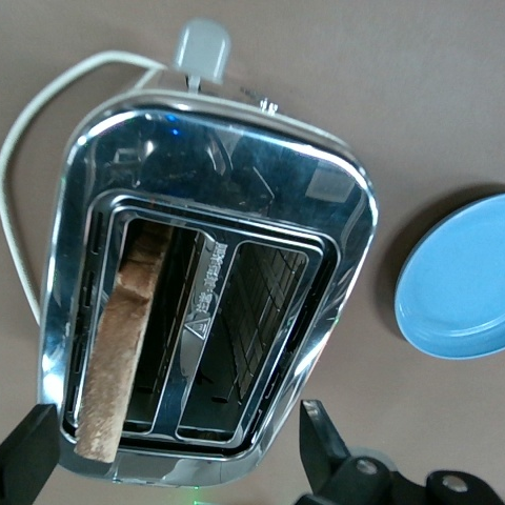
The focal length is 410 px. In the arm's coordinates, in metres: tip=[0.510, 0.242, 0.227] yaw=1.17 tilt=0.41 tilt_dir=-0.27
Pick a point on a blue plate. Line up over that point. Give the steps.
Blue plate: pixel (469, 283)
Spot straight below the gripper: (180, 329)
Error right in the image ≈ 0.303 m
Error up in the image ≈ -0.102 m, ignoring height (the point only appears above the landing spot because of the viewpoint)
Image right, in the arm's axes = (cos(yaw), sin(yaw)) = (cos(1.17), sin(1.17)) = (0.390, 0.921)
Image up, in the arm's axes = (-sin(yaw), cos(yaw)) = (-0.921, 0.390)
Move = error right · image right + error up · image up = 0.303 · (0.390, 0.921) + (-0.102) · (-0.921, 0.390) = (0.212, 0.239) m
Target = tip + move = (0.510, 0.242) + (0.212, 0.239) = (0.722, 0.481) m
Length of the move = √(0.212² + 0.239²) = 0.319 m
Lined up to begin with (within 0.02 m)? 0.319 ≥ 0.02, so no
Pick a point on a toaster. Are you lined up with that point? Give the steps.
Toaster: pixel (265, 199)
Spot straight below the gripper: (180, 329)
Error right in the image ≈ 0.041 m
Error up in the image ≈ 0.070 m
Image right, in the arm's axes = (cos(yaw), sin(yaw)) = (cos(1.17), sin(1.17)) = (0.390, 0.921)
Image up, in the arm's axes = (-sin(yaw), cos(yaw)) = (-0.921, 0.390)
Move = error right · image right + error up · image up = 0.041 · (0.390, 0.921) + 0.070 · (-0.921, 0.390) = (-0.048, 0.065) m
Target = tip + move = (0.510, 0.242) + (-0.048, 0.065) = (0.462, 0.307) m
Length of the move = √((-0.048)² + 0.065²) = 0.081 m
Lined up (within 0.02 m)? 0.081 ≥ 0.02, so no
